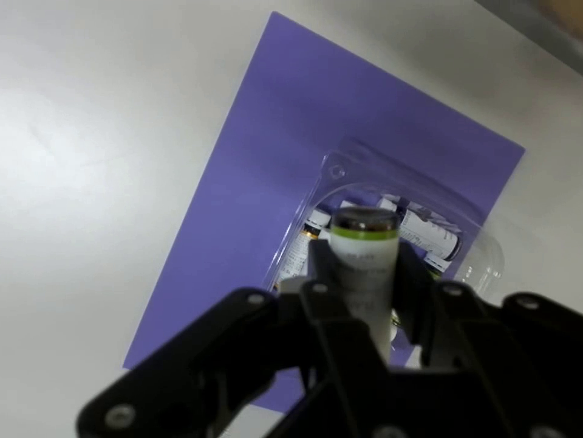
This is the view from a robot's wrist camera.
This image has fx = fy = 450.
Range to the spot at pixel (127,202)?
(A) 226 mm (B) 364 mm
(B)
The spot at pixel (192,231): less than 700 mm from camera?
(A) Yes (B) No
(A)
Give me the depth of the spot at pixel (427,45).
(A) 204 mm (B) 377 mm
(B)
